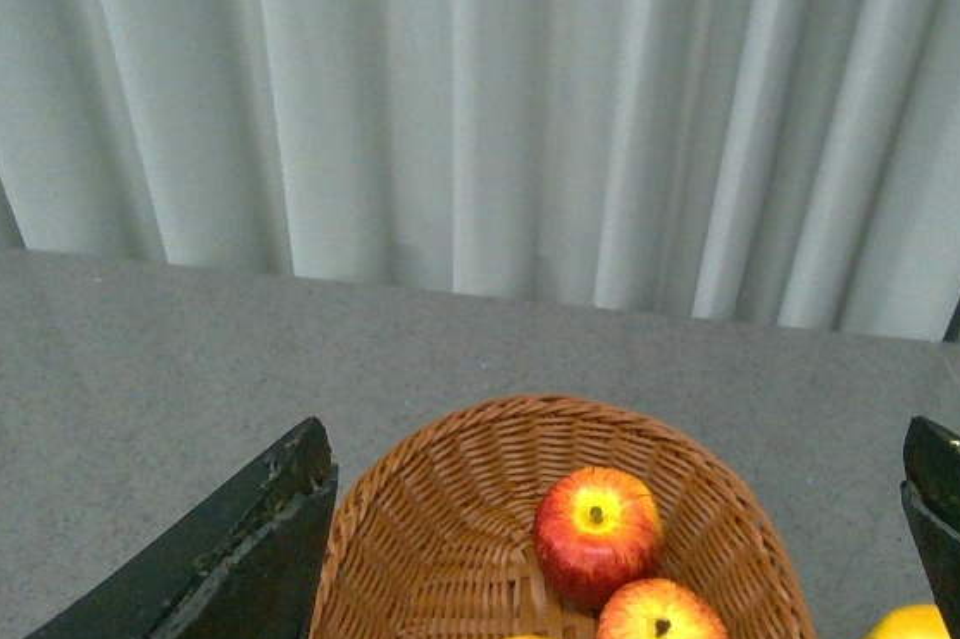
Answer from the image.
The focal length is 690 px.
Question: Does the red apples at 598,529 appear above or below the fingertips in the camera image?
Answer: In the camera image, the red apples at 598,529 is below the fingertips.

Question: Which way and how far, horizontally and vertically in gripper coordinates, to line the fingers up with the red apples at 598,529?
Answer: The gripper should go 2.1 cm to the right and 21.7 cm down.

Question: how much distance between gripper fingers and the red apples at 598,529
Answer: Looks like 27.3 cm.

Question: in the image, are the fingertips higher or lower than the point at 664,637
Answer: The fingertips are higher in the image.

